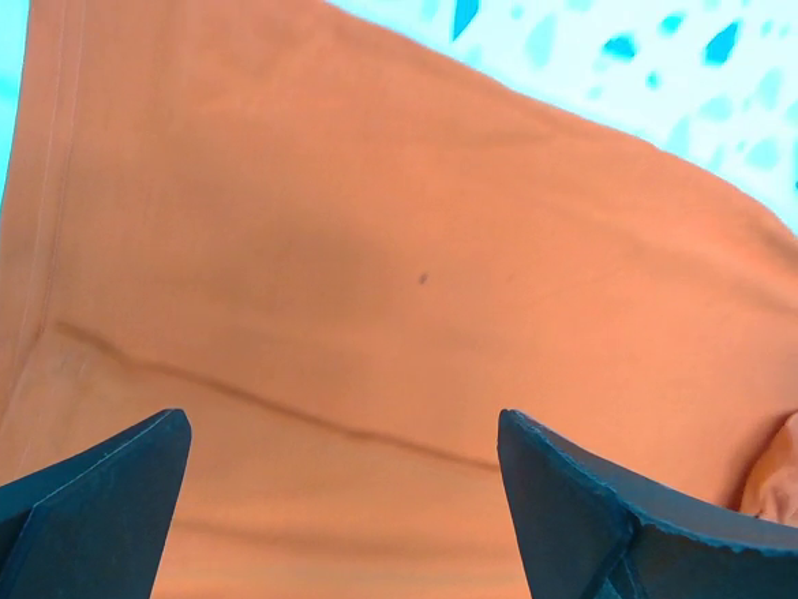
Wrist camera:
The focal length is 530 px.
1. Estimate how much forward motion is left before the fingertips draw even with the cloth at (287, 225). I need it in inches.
3.8 in
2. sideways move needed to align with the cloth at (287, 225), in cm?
2.5 cm to the left
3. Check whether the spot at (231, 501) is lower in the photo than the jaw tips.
yes
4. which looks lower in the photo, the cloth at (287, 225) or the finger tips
the finger tips
